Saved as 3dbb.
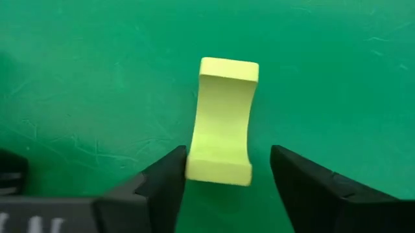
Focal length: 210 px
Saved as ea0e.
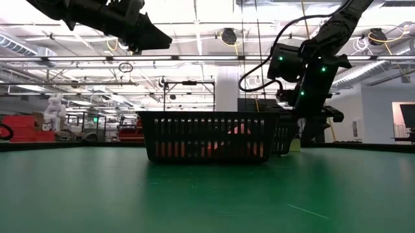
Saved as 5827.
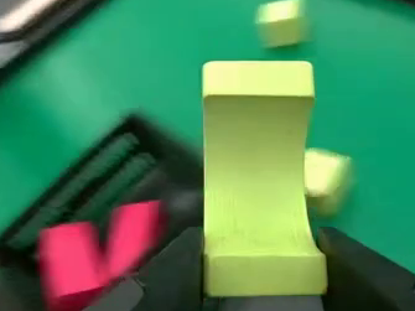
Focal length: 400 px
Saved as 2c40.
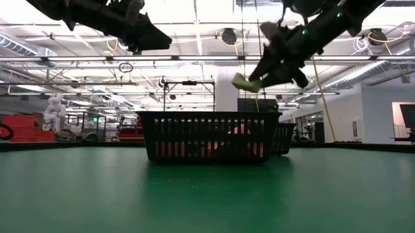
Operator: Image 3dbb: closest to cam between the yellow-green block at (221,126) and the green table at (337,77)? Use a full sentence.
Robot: Between the green table at (337,77) and the yellow-green block at (221,126), the nearer to the camera turns out to be the yellow-green block.
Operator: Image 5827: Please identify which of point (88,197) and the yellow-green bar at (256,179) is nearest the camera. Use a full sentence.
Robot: Checking point (88,197) against the yellow-green bar at (256,179), the one with less depth is the yellow-green bar at (256,179).
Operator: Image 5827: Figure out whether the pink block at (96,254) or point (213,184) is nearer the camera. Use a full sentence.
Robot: Of point (213,184) and the pink block at (96,254), the camera is closer to point (213,184).
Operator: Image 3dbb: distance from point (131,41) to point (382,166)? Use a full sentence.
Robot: The distance from point (131,41) to point (382,166) is 17.4 centimeters.
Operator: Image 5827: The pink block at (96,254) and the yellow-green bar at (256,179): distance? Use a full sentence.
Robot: A string stretched from the pink block at (96,254) to the yellow-green bar at (256,179) would measure 20.1 centimeters.
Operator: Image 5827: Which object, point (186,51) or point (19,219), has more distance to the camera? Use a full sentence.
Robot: Checking point (186,51) against point (19,219), the farther from the camera turns out to be point (186,51).
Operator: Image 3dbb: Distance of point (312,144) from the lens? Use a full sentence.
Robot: Along the camera's viewing axis, point (312,144) is 12.5 centimeters out.
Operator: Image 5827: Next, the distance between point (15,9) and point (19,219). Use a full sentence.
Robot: The vector from point (15,9) to point (19,219) has a length of 43.0 centimeters.
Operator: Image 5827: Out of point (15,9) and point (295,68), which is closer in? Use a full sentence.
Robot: Comparing how far point (15,9) and point (295,68) are from the camera, the nearer is point (295,68).
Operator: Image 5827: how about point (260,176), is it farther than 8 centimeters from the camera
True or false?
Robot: True.
